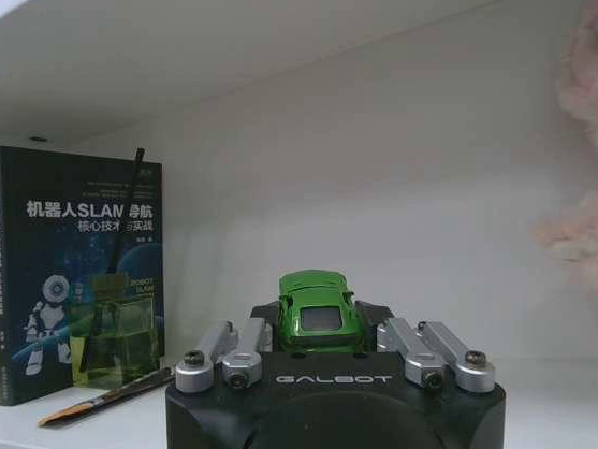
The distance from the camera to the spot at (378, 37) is 42.0 centimeters.
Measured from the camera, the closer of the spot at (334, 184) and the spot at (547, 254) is the spot at (547, 254).
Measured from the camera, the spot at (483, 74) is 38.3 centimeters away.
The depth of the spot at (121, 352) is 41.8 centimeters.
